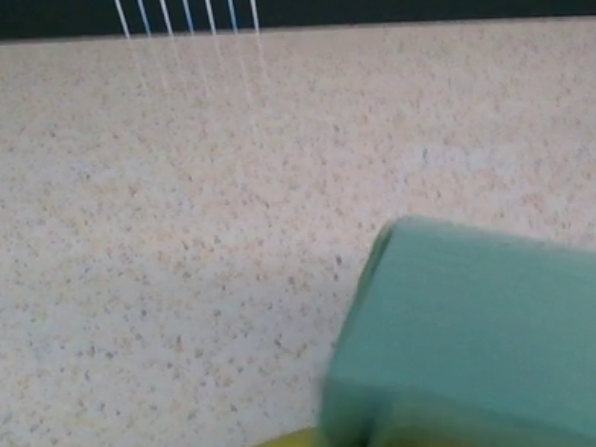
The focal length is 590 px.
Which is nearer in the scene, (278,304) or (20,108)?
(278,304)

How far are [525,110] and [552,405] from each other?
34.3cm

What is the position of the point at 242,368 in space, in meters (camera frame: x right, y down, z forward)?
(-0.024, 0.064, 0.265)

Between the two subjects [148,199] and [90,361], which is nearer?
[90,361]

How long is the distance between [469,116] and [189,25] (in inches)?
10.09

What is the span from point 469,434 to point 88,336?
244mm

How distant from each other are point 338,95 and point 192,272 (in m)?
0.180

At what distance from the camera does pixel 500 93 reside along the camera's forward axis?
1.324 feet

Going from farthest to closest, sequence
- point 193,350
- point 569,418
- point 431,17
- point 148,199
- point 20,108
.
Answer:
point 431,17
point 20,108
point 148,199
point 193,350
point 569,418

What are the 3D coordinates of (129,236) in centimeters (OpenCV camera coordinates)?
(-9.2, 0.7, 33.7)

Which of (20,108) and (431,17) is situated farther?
(431,17)

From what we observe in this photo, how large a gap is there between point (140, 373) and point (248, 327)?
0.051m

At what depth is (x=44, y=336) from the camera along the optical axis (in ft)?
0.958

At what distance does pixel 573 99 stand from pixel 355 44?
6.90 inches

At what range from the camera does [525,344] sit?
0.087 metres

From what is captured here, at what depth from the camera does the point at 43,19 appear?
0.520 m

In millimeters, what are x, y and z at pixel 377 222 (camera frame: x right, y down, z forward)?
(44, 0, 322)

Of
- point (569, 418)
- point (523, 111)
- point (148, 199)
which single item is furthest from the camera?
point (523, 111)

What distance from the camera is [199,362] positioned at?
0.885ft

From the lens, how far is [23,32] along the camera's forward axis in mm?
530

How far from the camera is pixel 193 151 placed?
390mm

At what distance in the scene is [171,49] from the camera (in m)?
0.498

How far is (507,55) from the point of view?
439 millimetres
